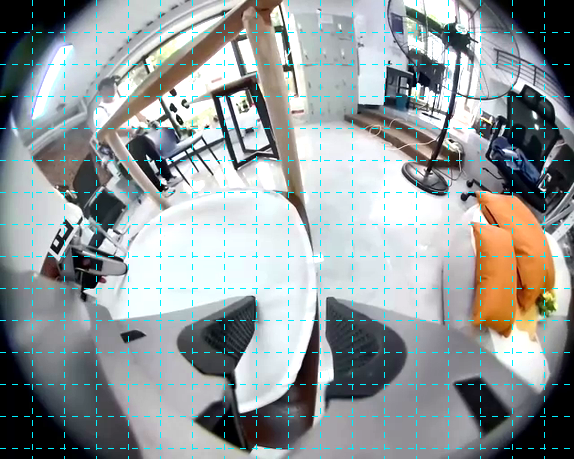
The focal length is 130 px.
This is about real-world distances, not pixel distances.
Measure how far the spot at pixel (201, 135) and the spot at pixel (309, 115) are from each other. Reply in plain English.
~2.02 meters
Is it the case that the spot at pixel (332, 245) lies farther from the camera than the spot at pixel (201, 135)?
no
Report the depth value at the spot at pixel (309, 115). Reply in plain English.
Depth: 2.21 meters.
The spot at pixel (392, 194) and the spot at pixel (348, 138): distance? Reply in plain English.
Roughly 1.24 meters.
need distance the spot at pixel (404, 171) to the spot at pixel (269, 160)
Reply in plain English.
approx 1.39 meters
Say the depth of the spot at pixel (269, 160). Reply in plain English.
1.46 meters.
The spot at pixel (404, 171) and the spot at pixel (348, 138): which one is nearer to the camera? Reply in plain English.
The spot at pixel (404, 171) is closest.
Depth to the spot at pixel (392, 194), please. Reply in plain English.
The depth is 0.88 meters.
